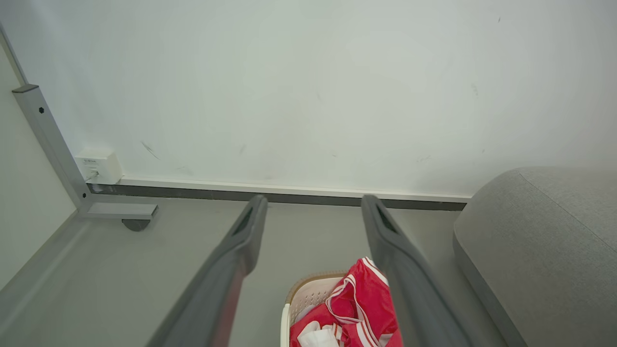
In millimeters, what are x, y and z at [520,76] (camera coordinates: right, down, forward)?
(581, -296, 619)

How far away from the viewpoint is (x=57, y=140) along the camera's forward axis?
493mm

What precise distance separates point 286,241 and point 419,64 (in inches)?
23.53

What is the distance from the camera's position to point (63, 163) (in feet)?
1.689

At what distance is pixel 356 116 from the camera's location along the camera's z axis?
664mm

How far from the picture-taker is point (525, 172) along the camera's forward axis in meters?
0.505

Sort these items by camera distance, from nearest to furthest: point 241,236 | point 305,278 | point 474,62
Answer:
point 241,236, point 305,278, point 474,62

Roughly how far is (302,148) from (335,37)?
299mm

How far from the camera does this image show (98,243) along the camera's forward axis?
0.612m

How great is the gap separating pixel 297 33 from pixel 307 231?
53.4cm

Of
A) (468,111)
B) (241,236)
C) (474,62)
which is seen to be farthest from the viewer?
(468,111)

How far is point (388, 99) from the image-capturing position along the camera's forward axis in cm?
64.0

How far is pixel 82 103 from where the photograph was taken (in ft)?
1.936

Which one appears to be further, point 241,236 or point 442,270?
point 442,270

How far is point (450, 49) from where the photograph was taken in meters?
0.575

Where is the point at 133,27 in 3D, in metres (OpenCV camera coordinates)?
(-0.392, -0.352, 0.504)

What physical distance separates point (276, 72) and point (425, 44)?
37.2 cm

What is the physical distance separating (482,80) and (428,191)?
1.261 feet

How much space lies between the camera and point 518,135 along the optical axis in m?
0.729

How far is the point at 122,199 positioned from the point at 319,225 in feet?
2.081

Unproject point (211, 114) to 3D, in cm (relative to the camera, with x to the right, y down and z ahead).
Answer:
(-26.2, -18.9, 63.4)

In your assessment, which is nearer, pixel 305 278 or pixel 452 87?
pixel 305 278

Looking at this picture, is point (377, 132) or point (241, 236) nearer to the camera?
point (241, 236)
